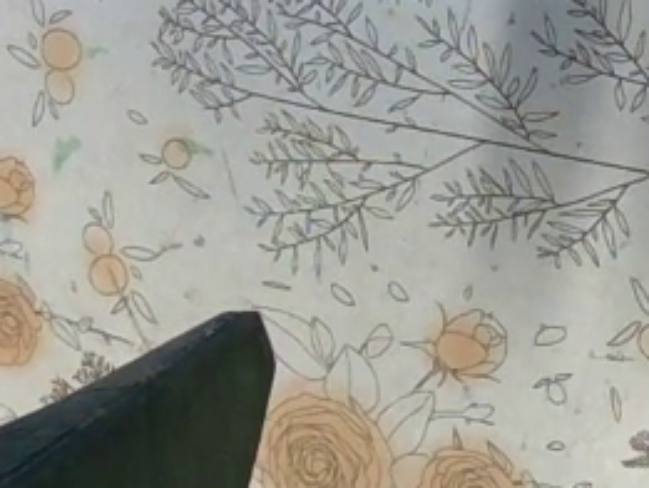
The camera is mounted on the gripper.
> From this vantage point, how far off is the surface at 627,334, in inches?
9.4
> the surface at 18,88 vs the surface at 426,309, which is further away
surface at 18,88
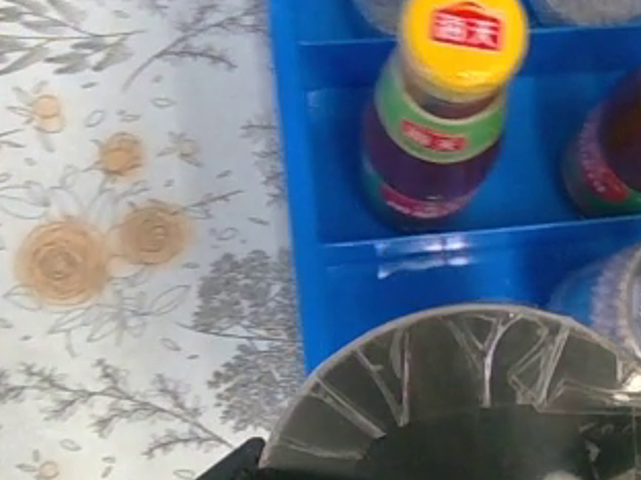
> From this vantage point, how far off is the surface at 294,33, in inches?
14.0
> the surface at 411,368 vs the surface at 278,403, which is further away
surface at 278,403
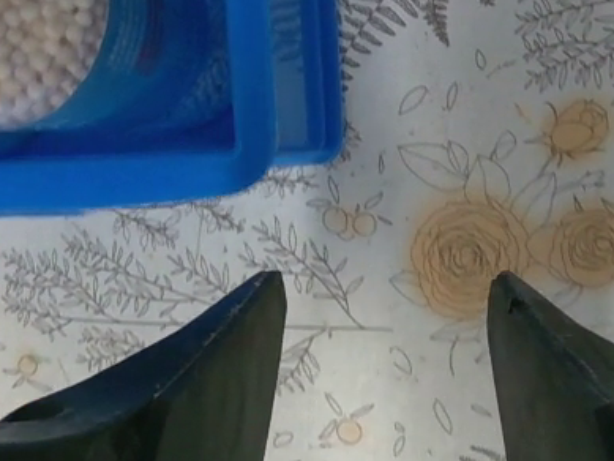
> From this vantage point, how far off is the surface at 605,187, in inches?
8.4
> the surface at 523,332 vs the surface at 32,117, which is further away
surface at 32,117
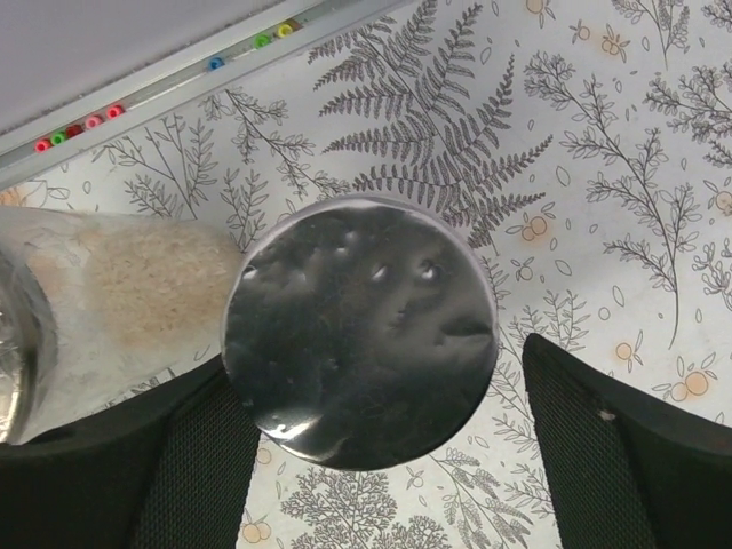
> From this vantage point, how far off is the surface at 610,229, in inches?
9.2
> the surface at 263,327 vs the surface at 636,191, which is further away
surface at 636,191
